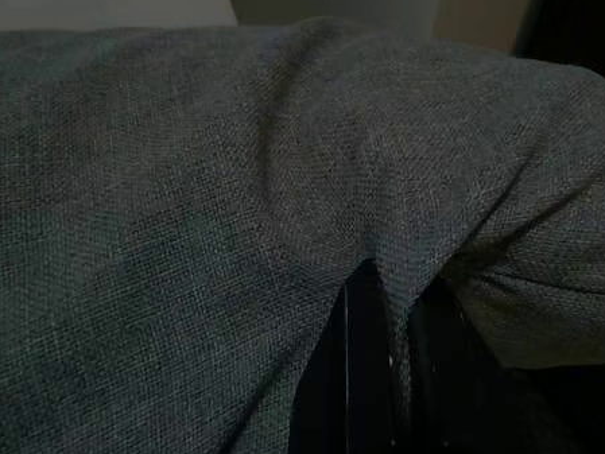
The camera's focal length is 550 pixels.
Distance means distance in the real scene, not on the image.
Work out how far the point at (291, 317) is from the point at (117, 41). Reply in plain English. About 9.3cm apart.
The point at (439, 248) from the point at (77, 35), distance? Reply in plain English. roughly 12.8cm
Could you check which is nearer to the camera, the point at (291, 317) or the point at (77, 35)? Reply in plain English. The nearer one is the point at (291, 317).
What's the range from the camera to the point at (131, 68)? Reply in plain English. Roughly 13.5cm from the viewpoint.
Estimate, in the real 3D scene, the distance from the point at (131, 68) to the point at (589, 229). Reply in plain English. Looks like 10.9cm.
Estimate how far from the lens the point at (589, 229) is. Reply in plain English. Roughly 9.4cm from the viewpoint.
